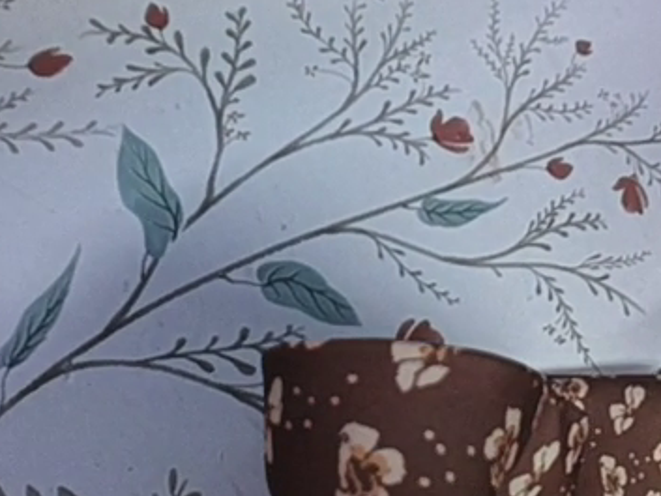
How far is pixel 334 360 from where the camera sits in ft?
0.248

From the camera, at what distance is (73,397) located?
0.380 feet

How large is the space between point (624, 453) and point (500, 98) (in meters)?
0.094

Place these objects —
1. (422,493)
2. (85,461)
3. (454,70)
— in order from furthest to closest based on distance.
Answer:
(454,70) → (85,461) → (422,493)

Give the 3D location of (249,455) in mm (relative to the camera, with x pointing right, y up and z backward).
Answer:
(-16, -41, -121)

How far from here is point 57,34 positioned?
13.4 cm

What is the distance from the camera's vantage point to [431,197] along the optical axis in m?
0.146

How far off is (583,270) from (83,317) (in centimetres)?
11.7

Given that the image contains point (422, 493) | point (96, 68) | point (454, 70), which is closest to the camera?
point (422, 493)

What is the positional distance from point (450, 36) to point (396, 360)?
0.114 meters

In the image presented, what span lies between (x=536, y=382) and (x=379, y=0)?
112 mm

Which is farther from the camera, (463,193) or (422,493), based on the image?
(463,193)

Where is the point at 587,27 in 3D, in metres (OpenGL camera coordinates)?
(0.078, 0.067, -0.175)

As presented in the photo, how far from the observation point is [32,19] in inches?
5.28

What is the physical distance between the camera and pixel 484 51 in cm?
16.2

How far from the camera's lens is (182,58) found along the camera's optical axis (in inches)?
5.53

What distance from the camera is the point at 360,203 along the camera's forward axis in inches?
5.56

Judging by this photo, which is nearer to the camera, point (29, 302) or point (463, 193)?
point (29, 302)

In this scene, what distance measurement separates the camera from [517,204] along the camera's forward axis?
0.151 metres

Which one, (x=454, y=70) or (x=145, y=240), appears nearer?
(x=145, y=240)

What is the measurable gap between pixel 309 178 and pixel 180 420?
58 millimetres

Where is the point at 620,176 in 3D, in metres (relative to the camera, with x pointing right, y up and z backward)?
(0.080, 0.019, -0.162)

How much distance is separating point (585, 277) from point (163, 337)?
10.1 cm
